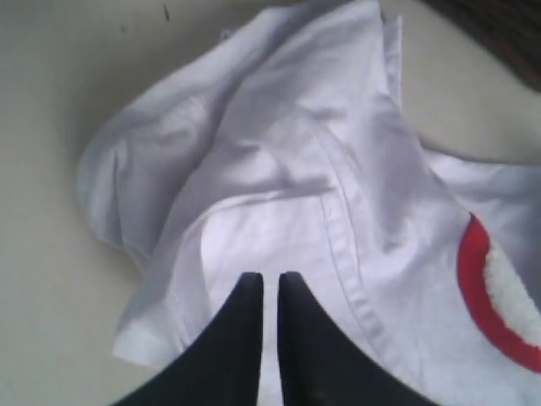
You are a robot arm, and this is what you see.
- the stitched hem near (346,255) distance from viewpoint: 20 cm
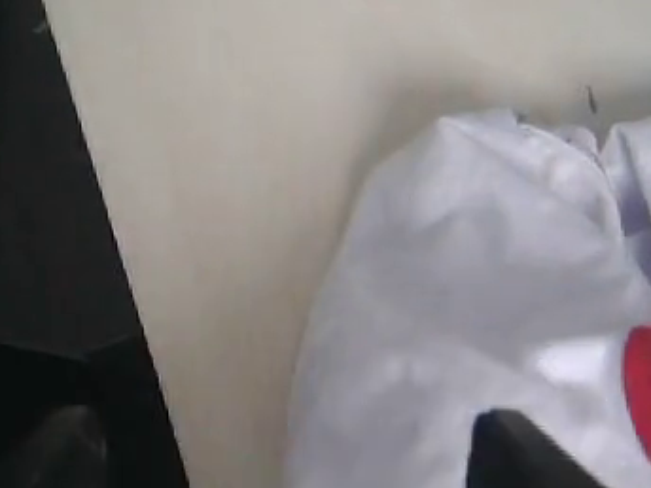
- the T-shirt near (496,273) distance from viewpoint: 33 cm
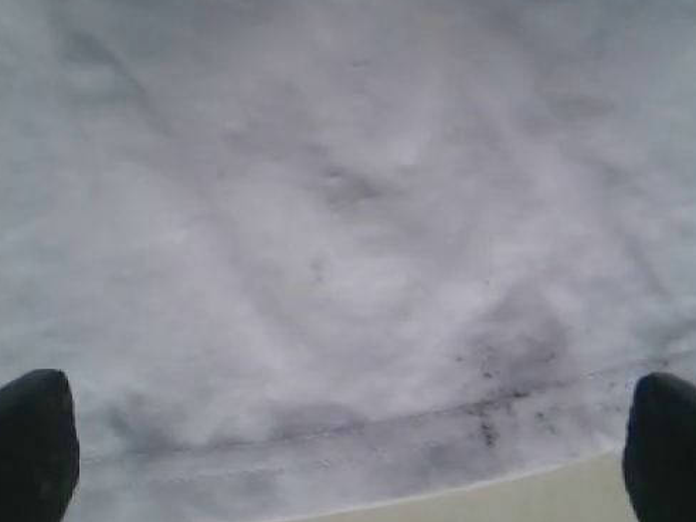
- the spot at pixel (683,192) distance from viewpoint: 19 cm
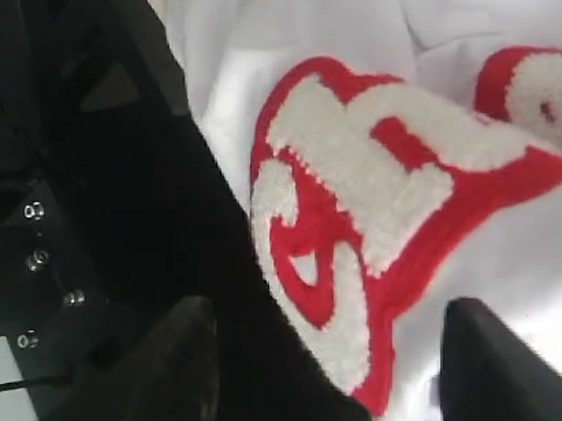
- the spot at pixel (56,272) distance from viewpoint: 35 cm
